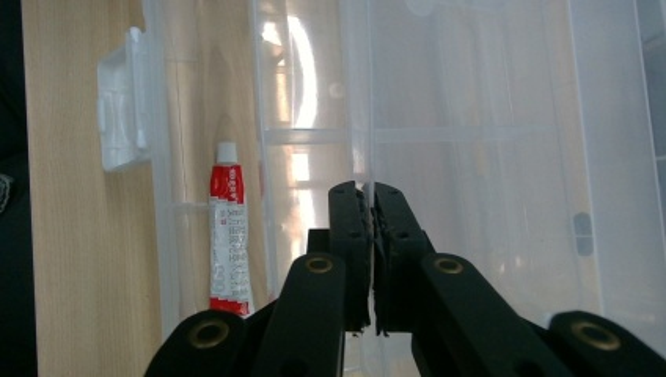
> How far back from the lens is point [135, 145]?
16.7 cm
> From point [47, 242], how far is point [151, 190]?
7.2 cm
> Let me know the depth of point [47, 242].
22.9 cm
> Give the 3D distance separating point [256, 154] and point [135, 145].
11.6 cm
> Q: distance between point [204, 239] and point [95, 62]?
15.3 cm
